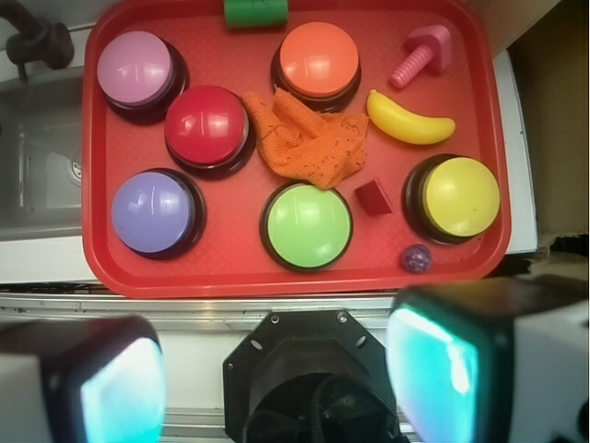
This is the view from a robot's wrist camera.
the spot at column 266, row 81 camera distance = 299 millimeters
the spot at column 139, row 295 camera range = 288 millimeters
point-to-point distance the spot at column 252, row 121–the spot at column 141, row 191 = 118 millimeters
